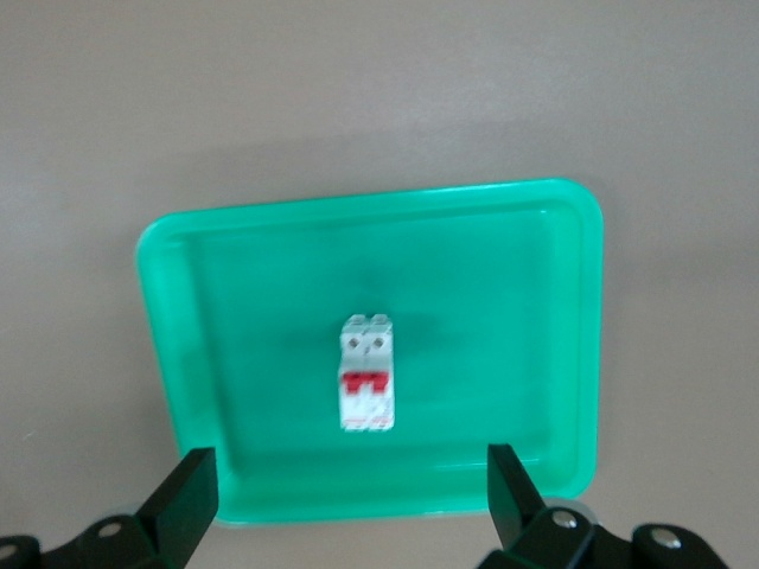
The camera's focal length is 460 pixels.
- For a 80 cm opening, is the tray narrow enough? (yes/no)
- yes
